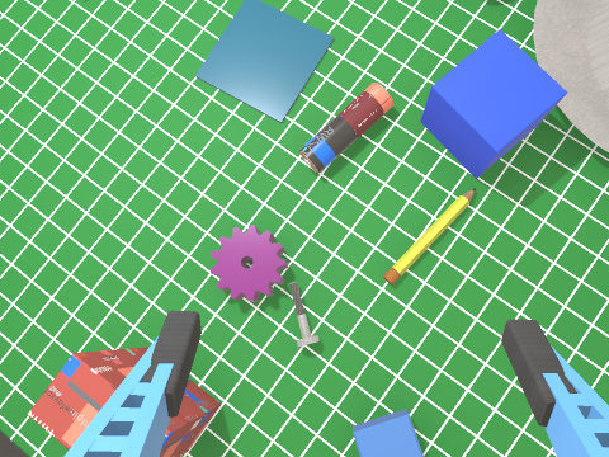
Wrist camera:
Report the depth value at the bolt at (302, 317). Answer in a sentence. From the viewpoint of this photo, the bolt at (302, 317) is 33.7cm away.
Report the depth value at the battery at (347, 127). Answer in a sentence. From the viewpoint of this photo, the battery at (347, 127) is 34.7cm away.
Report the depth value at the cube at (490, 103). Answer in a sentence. From the viewpoint of this photo, the cube at (490, 103) is 30.5cm away.
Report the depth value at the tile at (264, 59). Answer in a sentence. From the viewpoint of this photo, the tile at (264, 59) is 38.2cm away.
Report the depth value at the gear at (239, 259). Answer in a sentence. From the viewpoint of this photo, the gear at (239, 259) is 34.0cm away.
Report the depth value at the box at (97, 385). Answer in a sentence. From the viewpoint of this photo, the box at (97, 385) is 25.4cm away.
